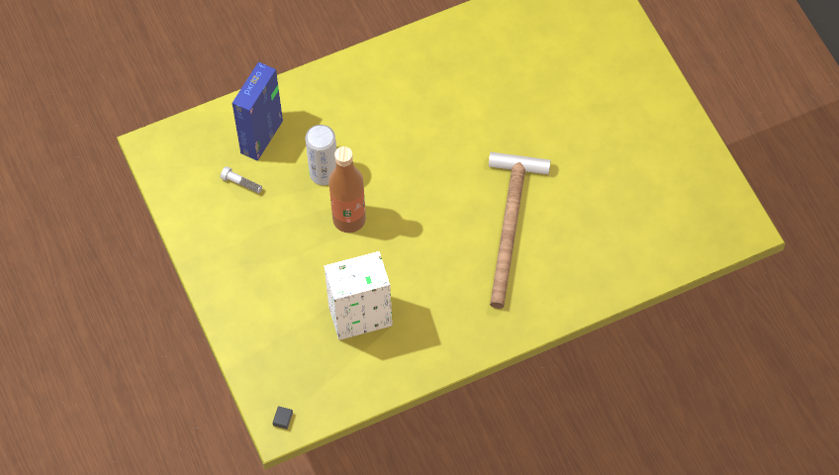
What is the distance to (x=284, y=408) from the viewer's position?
3618mm

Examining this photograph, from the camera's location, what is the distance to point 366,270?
140.62 inches

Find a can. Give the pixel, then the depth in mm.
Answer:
(321, 152), 3728 mm

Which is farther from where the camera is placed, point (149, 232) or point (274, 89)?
point (149, 232)

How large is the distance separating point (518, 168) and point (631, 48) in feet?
1.14

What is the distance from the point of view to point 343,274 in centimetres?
356.9

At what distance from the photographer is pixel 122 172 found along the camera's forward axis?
4.89m

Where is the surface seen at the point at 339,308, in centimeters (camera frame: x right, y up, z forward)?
(-13.5, -12.0, 358.3)

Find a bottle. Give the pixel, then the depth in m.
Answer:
(346,193), 3.665 m

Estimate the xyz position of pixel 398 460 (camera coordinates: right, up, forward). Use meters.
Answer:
(-0.046, -0.480, 4.548)

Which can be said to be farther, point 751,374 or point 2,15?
point 2,15

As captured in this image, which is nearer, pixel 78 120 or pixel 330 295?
pixel 330 295

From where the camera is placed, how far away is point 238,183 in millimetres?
3825

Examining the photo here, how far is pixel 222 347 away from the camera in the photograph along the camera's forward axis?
3.69m

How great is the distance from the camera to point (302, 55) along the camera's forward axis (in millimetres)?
5028

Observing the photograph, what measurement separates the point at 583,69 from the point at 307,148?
22.21 inches

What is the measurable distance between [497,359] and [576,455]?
936 mm

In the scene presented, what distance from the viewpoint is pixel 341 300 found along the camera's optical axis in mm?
3559

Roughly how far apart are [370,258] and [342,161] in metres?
0.17
